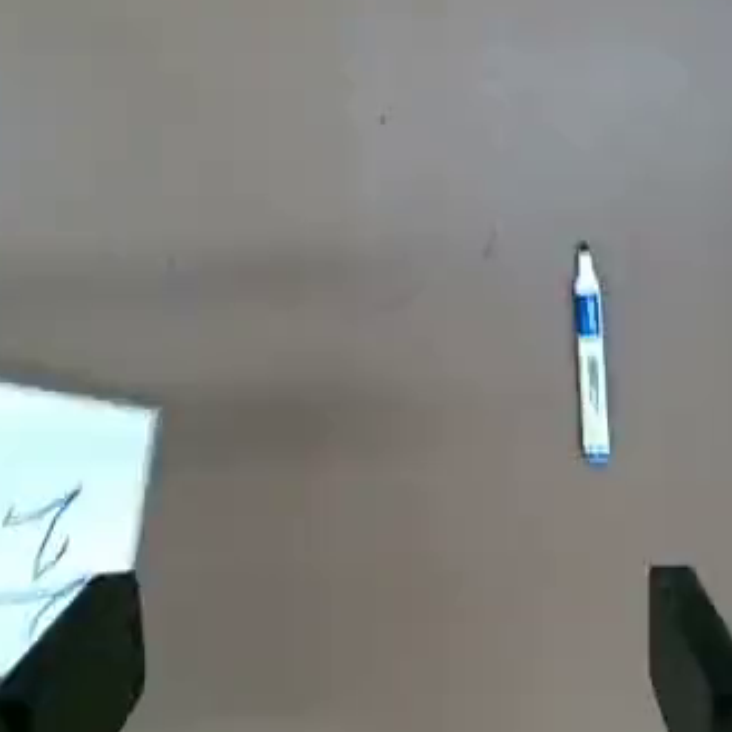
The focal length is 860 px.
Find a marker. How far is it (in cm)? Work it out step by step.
Pixel: (588, 288)
Endpoints: (583, 243), (597, 463)
Span in the image = √((597 − 583)² + (463 − 243)²) = 220 px
Real span ≈ 13.7 cm
Depth = focal length × real span / span in the image = 860 × 13.7 / 220 = 53.6 cm
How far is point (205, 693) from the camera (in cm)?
55.2
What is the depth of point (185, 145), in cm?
51.5
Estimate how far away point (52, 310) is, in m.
0.524
